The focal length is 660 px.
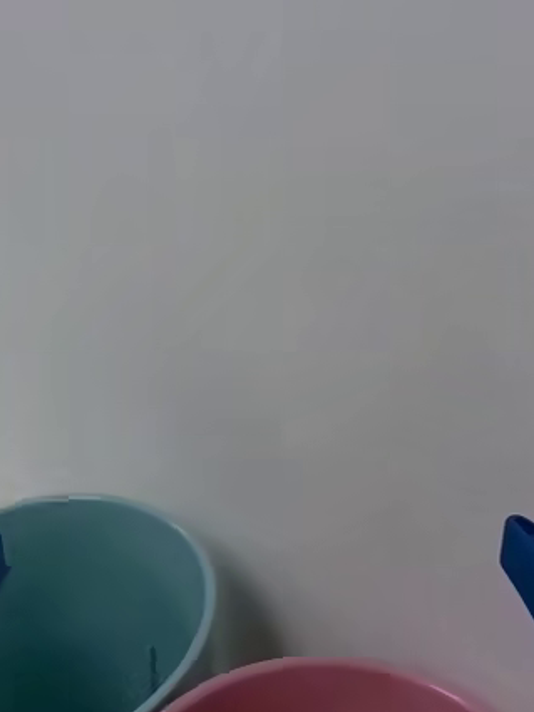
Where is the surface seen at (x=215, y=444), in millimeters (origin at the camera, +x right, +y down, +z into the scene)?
(-27, 46, 340)

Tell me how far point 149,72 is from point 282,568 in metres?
0.24

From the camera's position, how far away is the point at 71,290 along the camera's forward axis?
0.40m

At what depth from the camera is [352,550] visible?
29.0 cm

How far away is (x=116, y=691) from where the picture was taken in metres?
0.38

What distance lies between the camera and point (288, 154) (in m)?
0.25

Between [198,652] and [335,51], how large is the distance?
0.23m

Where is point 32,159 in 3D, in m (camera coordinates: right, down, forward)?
(-0.140, -0.117, 0.389)

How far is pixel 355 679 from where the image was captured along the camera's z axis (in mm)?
259

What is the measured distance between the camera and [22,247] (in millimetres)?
431

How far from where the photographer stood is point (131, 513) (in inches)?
14.03

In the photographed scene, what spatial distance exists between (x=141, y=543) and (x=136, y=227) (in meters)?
0.17

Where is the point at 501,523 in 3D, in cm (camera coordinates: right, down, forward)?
(8.1, 5.8, 23.1)

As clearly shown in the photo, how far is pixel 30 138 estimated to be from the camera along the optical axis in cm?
38.2

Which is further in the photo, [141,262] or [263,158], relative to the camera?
[141,262]

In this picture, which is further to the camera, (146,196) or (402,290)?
(146,196)

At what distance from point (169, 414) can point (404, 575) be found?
0.15m

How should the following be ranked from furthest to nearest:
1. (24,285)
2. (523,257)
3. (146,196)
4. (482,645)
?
(24,285) > (146,196) > (482,645) > (523,257)

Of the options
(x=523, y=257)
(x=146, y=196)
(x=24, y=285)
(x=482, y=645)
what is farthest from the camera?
(x=24, y=285)

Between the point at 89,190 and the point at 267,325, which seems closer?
the point at 267,325

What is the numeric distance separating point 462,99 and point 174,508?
0.911ft

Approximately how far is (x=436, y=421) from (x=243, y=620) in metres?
0.20

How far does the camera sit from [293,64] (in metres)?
0.23
